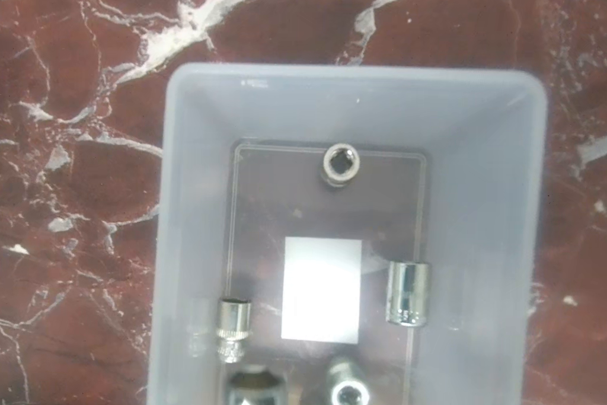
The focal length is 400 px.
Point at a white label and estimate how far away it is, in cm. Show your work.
Pixel: (322, 287)
Opposite edges: (282, 288), (360, 292)
Size in the image = sqrt((360 - 282)^2 + (292 - 288)^2) = 78 px
True size: about 3.6 cm
Depth = focal length * true size / size in the image = 400 * 3.6 / 78 = 18.5 cm
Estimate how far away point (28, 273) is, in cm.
21.0
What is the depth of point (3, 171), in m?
0.211
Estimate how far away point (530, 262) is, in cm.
11.2
